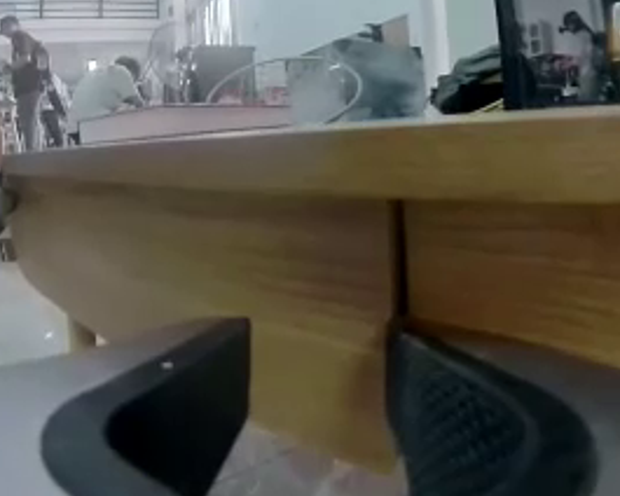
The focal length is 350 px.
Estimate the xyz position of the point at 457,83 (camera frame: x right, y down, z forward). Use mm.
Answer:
(563, -593, 1154)

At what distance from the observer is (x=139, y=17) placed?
5095mm

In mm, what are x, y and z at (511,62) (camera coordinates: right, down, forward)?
(409, -348, 573)

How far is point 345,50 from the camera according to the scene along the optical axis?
50.10 inches

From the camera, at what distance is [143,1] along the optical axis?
197.78 inches

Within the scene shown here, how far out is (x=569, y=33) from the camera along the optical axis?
0.46m

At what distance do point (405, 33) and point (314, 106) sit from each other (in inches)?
26.30

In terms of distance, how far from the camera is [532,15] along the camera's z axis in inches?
19.57

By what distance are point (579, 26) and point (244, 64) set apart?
2.55m

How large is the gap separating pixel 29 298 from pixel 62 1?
6374 mm

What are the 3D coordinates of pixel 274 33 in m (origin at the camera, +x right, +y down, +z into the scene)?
(-0.319, -1.855, 2.677)

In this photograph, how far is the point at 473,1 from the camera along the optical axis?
4.418 ft

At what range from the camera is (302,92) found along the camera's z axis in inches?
61.78

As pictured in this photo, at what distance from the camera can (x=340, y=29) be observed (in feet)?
6.49

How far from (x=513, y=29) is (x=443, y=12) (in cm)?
130.3

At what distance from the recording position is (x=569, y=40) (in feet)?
1.51
